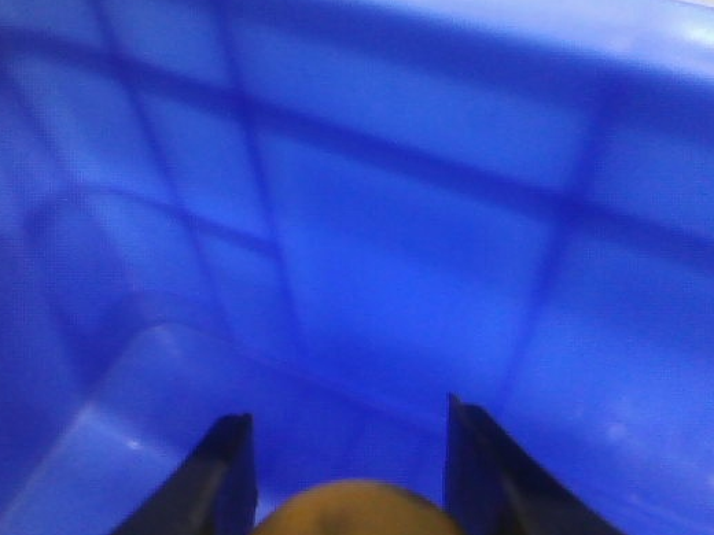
Can you tell me whether pixel column 661, row 251 or pixel column 468, row 283 is closer to the camera?
A: pixel column 468, row 283
B: pixel column 661, row 251
-> B
camera to pixel column 371, row 248 longer than camera to pixel column 489, row 394?
A: No
B: Yes
-> A
How far does the camera sit from pixel column 608, row 227?
A: 20 cm
B: 12 cm
-> B
What's the distance from my viewpoint to pixel column 381, row 121?
A: 12 cm
B: 23 cm
C: 6 cm
-> A
